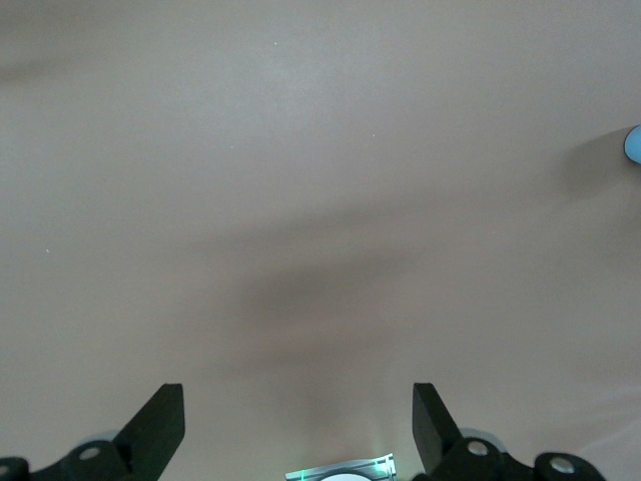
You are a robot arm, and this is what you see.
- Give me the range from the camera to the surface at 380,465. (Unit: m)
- I'd say 0.651 m.
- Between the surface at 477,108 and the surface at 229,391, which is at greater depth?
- The surface at 229,391 is deeper.
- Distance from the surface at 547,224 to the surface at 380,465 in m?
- The distance is about 0.469 m.
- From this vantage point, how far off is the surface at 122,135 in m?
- Its depth is about 0.490 m.
